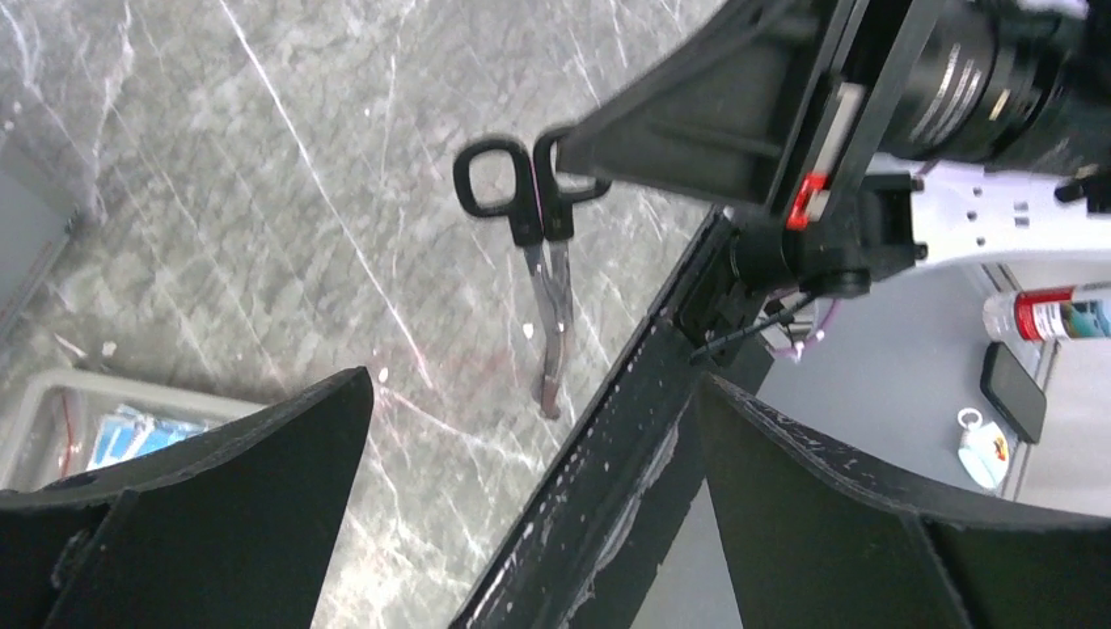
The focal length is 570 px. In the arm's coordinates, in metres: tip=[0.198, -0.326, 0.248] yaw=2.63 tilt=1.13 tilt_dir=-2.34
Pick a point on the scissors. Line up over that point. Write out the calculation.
Scissors: pixel (537, 210)
Spot straight below the gripper: (365, 403)
Error right in the picture ≈ 0.030 m
Error up in the picture ≈ 0.074 m
Picture right, in the arm's axes = (cos(yaw), sin(yaw)) = (cos(2.63), sin(2.63)) = (-0.872, 0.490)
Picture up, in the arm's axes = (-sin(yaw), cos(yaw)) = (-0.490, -0.872)
Move = error right × picture right + error up × picture up = 0.030 × (-0.872, 0.490) + 0.074 × (-0.490, -0.872) = (-0.062, -0.050) m
New position = tip + move = (0.198, -0.326) + (-0.062, -0.050) = (0.136, -0.376) m
Distance to move = √((-0.062)² + (-0.050)²) = 0.080 m
Lined up before moving (within 0.02 m)? 0.080 ≥ 0.02, so no
